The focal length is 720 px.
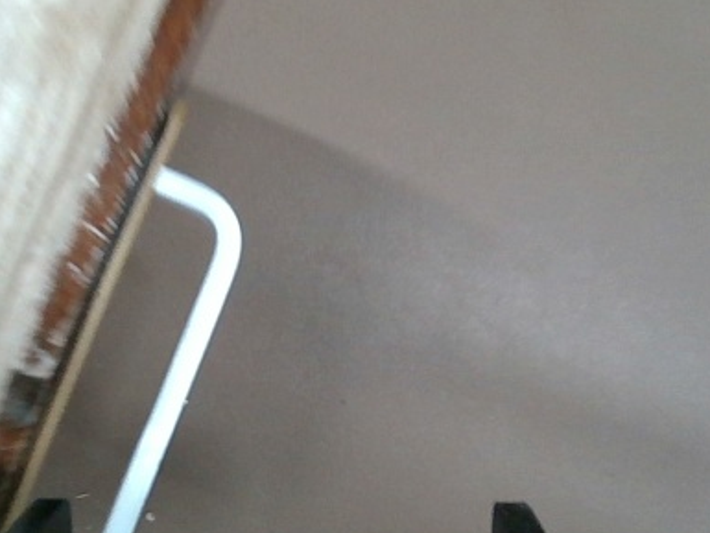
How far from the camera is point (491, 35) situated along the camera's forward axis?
376mm

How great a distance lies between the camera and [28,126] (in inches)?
8.60

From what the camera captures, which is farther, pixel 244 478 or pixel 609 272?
pixel 609 272

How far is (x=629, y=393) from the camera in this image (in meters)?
0.38

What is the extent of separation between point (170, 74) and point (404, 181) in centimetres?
19.3

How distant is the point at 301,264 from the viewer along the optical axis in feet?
1.14

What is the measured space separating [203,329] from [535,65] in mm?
219

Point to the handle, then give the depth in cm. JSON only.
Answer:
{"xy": [174, 393], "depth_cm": 33.0}

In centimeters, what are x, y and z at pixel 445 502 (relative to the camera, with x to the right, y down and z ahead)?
(4.4, 11.6, 35.3)

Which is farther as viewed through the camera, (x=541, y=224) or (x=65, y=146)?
(x=541, y=224)

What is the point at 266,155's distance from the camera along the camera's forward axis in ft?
1.14

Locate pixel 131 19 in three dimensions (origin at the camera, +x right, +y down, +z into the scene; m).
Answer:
(-0.070, -0.078, 0.222)

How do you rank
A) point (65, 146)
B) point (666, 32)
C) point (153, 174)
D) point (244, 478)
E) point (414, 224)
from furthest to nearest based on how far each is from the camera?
point (666, 32) → point (414, 224) → point (244, 478) → point (153, 174) → point (65, 146)

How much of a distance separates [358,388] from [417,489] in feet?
0.19

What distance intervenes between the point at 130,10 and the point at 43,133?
0.05 m

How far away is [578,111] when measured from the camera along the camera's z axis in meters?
0.38

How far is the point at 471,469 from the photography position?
356 mm

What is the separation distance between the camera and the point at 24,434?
6.70 inches
